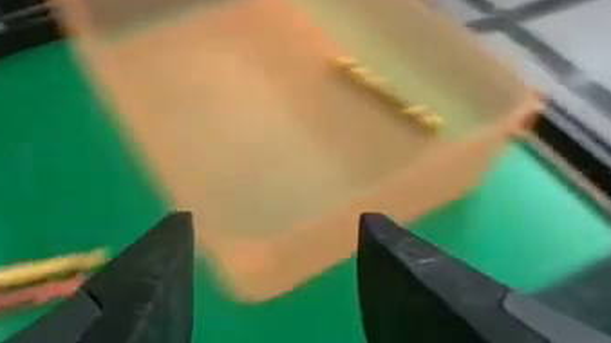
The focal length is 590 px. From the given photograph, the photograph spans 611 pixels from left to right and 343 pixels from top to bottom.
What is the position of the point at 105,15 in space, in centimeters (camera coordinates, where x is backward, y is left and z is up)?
(-40.6, 14.4, 11.3)

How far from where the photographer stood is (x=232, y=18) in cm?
44.8

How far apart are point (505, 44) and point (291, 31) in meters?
1.567

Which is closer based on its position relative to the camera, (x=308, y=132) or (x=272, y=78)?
(x=308, y=132)

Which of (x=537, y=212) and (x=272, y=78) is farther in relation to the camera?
(x=272, y=78)

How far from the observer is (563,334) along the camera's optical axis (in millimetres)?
70

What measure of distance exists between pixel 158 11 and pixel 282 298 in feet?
0.813

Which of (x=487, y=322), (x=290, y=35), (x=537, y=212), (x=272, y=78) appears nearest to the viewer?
(x=487, y=322)

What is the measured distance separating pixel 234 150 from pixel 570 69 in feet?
5.489

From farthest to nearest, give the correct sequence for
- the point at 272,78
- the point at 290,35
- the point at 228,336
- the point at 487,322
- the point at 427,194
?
the point at 290,35, the point at 272,78, the point at 427,194, the point at 228,336, the point at 487,322

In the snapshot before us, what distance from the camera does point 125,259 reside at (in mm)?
82

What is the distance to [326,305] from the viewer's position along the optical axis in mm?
301

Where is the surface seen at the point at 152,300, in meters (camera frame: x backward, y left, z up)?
(-0.071, 0.019, -0.016)

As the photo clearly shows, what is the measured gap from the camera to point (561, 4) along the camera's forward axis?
6.591 feet

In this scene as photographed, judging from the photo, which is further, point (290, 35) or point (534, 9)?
point (534, 9)

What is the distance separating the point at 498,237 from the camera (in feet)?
1.103

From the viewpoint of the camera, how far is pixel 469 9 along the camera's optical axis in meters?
1.950

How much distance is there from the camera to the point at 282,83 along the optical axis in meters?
0.403

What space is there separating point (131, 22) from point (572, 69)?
5.422ft

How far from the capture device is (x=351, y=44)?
1.397 ft

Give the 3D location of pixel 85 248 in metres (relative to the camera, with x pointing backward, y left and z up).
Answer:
(-0.309, 0.119, -0.042)

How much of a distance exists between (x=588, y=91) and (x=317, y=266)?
5.449 ft

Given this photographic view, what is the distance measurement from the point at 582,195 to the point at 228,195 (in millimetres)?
204
